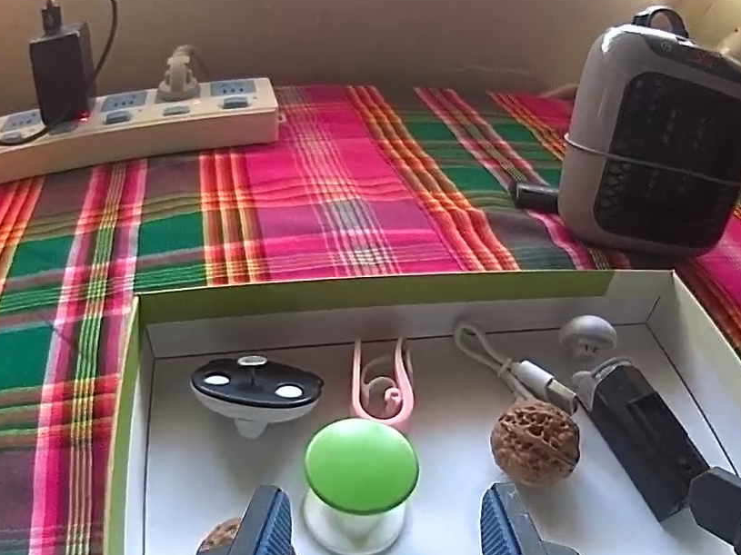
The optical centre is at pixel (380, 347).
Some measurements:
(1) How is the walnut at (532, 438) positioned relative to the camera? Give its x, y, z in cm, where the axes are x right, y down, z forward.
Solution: (4.9, 2.7, 18.1)
